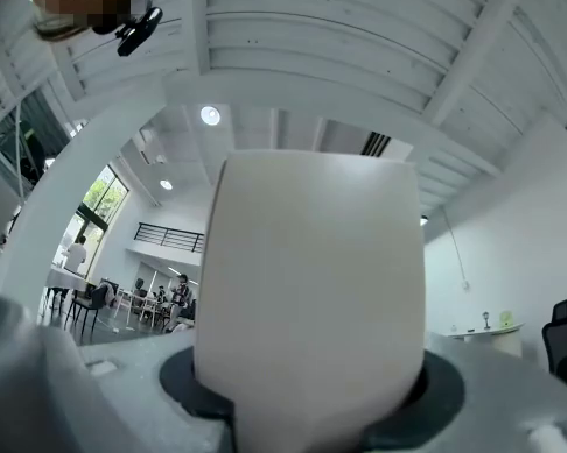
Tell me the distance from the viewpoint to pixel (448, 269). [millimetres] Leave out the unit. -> 1797
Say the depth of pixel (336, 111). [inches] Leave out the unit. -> 47.6
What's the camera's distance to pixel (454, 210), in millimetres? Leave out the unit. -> 1847
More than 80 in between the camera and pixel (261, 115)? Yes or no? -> Yes.
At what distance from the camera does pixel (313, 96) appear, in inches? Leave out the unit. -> 45.2
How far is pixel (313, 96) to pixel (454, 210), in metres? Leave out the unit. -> 2.490
